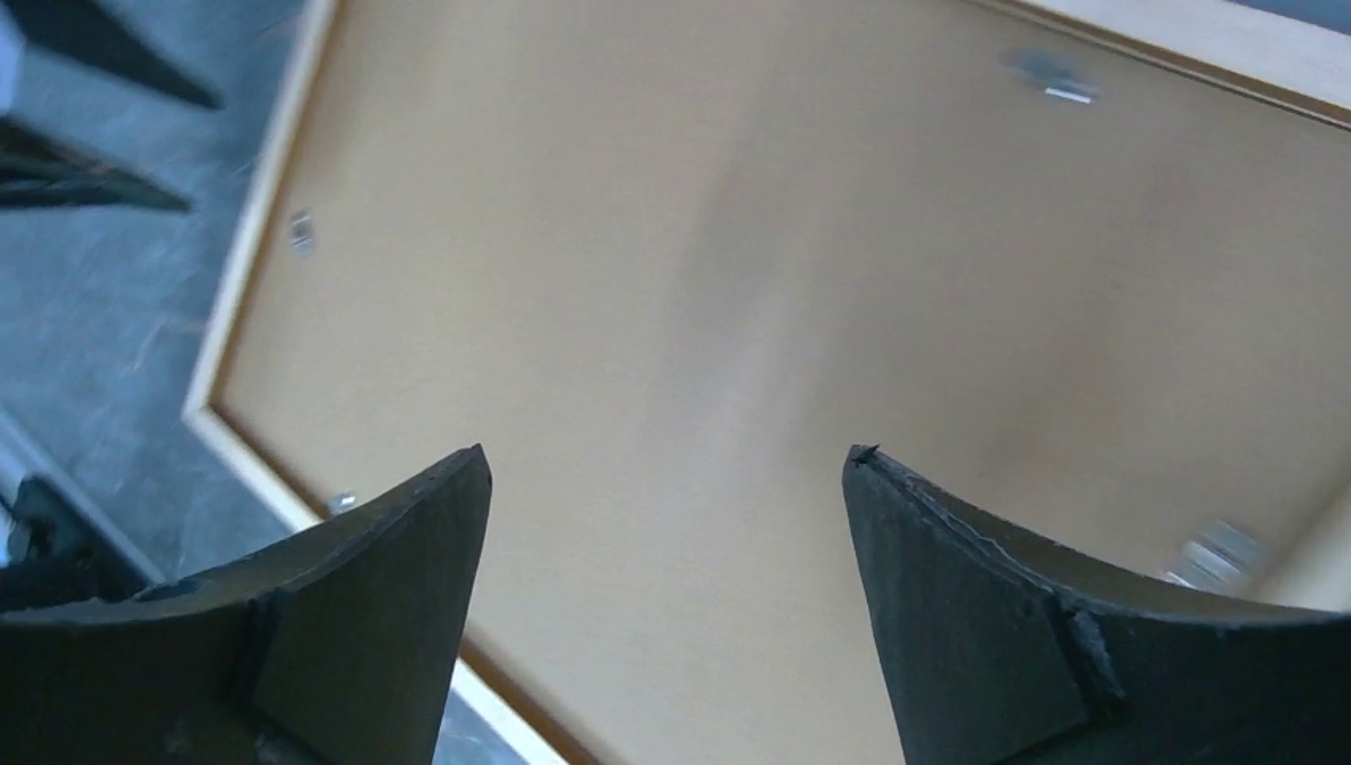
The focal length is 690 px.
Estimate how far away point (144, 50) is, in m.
0.300
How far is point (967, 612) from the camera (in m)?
0.087
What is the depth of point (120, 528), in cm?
44.4
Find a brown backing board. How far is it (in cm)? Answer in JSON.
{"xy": [419, 67], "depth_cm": 30.1}
